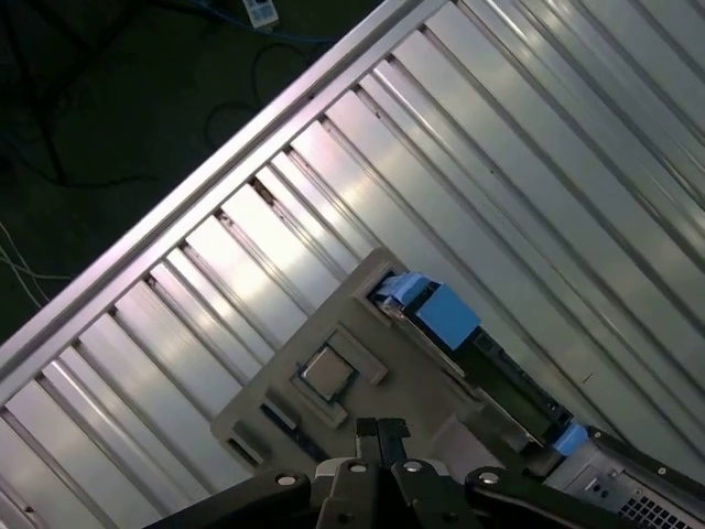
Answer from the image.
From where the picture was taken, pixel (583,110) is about 0.383 m away.
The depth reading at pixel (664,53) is 0.388 m.
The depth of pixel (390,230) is 0.373 m.
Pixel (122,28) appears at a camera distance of 1.183 m.
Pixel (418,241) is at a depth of 0.373 m.
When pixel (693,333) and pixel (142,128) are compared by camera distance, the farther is pixel (142,128).
